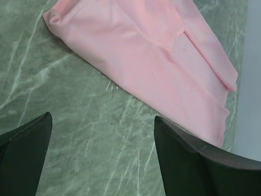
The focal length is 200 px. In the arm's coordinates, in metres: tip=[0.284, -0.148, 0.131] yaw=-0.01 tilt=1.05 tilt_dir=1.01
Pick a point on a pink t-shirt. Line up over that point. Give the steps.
Pink t-shirt: at (152, 38)
Where the gripper would land: (37, 106)
Gap right in the image ≈ 0.209 m
Gap up in the image ≈ 0.113 m
Image right, in the arm's axes = (cos(yaw), sin(yaw)) = (cos(-0.01), sin(-0.01)) = (1.000, -0.010)
Image up, in the arm's axes = (-sin(yaw), cos(yaw)) = (0.010, 1.000)
Move = gap right * image right + gap up * image up = 0.209 * (1.000, -0.010) + 0.113 * (0.010, 1.000) = (0.210, 0.111) m
Target = tip + move = (0.284, -0.148) + (0.210, 0.111) = (0.494, -0.037) m
Length of the move = sqrt(0.210^2 + 0.111^2) = 0.238 m
Already lined up (within 0.02 m)? 0.238 >= 0.02, so no
